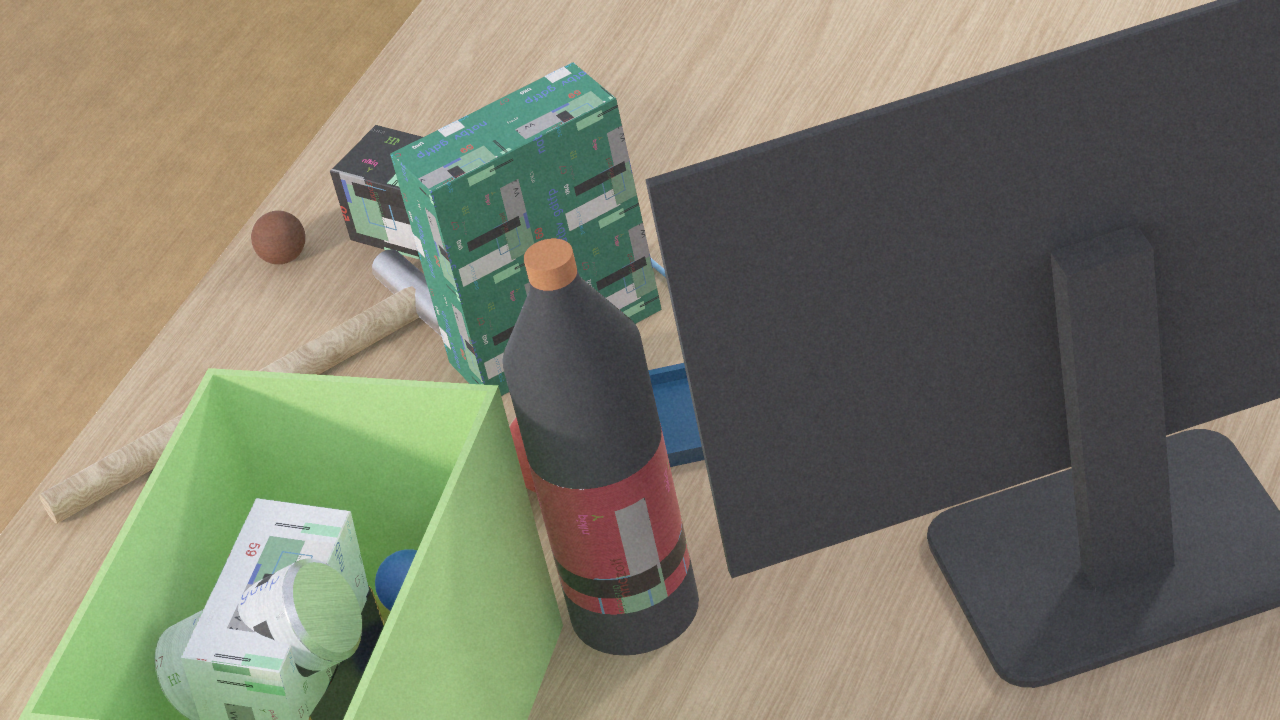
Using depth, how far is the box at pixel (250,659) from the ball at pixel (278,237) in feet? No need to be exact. 2 ft
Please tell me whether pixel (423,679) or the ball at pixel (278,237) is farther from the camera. the ball at pixel (278,237)
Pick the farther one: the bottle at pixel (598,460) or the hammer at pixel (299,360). the hammer
